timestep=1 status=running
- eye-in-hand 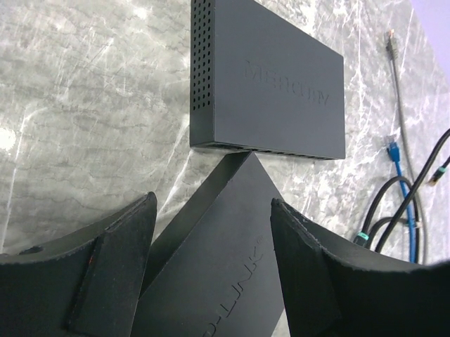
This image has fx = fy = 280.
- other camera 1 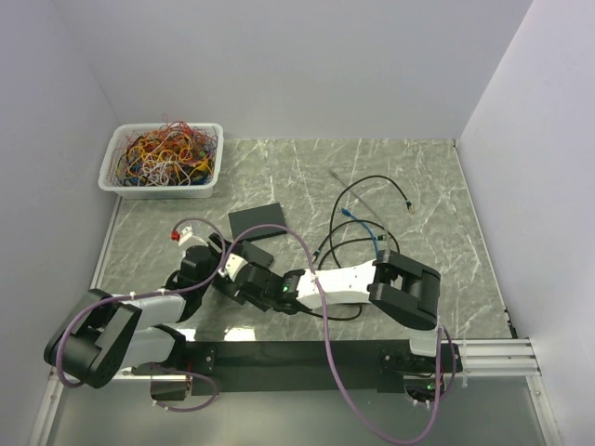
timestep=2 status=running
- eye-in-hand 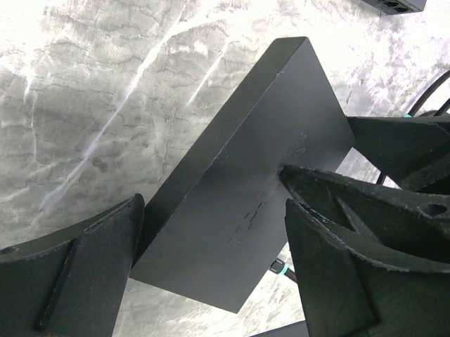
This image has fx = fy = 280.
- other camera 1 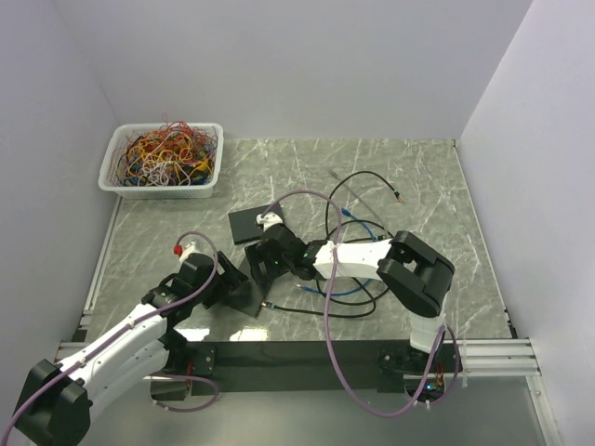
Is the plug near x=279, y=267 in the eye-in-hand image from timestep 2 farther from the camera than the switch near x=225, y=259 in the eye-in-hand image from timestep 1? Yes
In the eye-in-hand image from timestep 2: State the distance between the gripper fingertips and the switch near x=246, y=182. 2.3 cm
